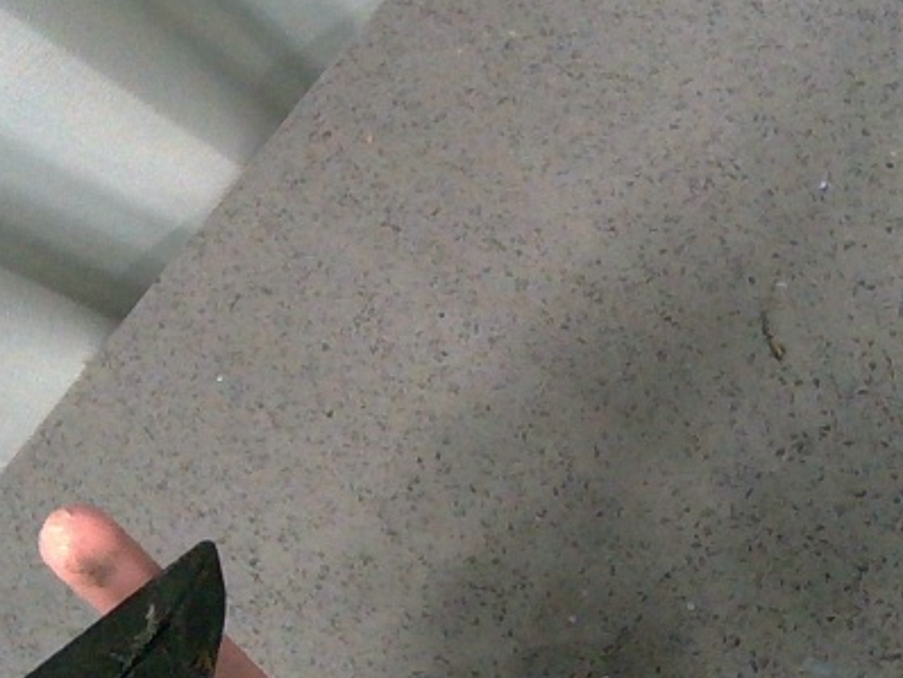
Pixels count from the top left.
gripper tip distance to the pink chopstick ... 0.05 metres.
